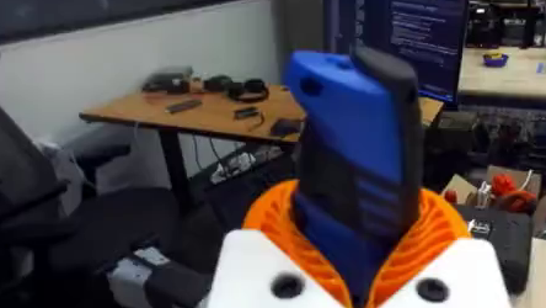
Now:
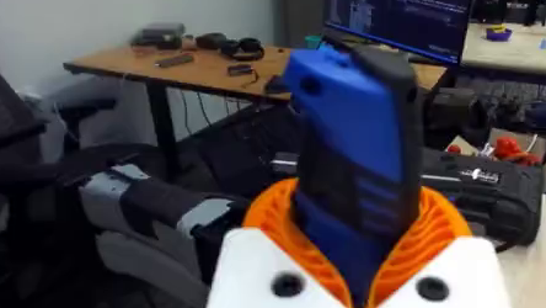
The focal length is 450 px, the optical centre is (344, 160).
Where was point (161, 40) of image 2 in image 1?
[171, 84]
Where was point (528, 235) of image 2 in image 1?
[519, 283]
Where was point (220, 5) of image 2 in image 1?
[225, 44]
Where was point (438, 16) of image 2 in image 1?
[432, 58]
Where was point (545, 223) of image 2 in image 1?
[536, 268]
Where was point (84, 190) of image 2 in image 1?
[111, 277]
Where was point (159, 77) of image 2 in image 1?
[169, 123]
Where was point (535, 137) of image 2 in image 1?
[530, 173]
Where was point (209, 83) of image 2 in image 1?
[218, 128]
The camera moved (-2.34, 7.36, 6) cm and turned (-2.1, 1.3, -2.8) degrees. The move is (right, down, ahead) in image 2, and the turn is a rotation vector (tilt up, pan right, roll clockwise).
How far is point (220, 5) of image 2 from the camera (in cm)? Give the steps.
Same point in image 1: (225, 44)
Lens distortion: small
Without the rotation = (225, 44) rotated by (2.1, -1.3, 2.8) degrees = (219, 19)
Disparity in y = 19 - 5 = 14 px
Pixels from centre = 19 - 160 = -141 px
Depth = (focal length * move down - pixels from centre * move ahead) / disparity = (450 * 7.36 - (-141) * 6) / 14 = (3312 - (-846)) / 14 = 4158 / 14 = 297.0 cm
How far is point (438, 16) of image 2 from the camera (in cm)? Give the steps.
Same point in image 1: (432, 58)
Lens distortion: small
Without the rotation = (432, 58) rotated by (2.1, -1.3, 2.8) degrees = (427, 45)
Disparity in y = 45 - 16 = 29 px
Pixels from centre = 45 - 160 = -115 px
Depth = (focal length * move down - pixels from centre * move ahead) / disparity = (450 * 7.36 - (-115) * 6) / 29 = (3312 - (-690)) / 29 = 4002 / 29 = 138.0 cm
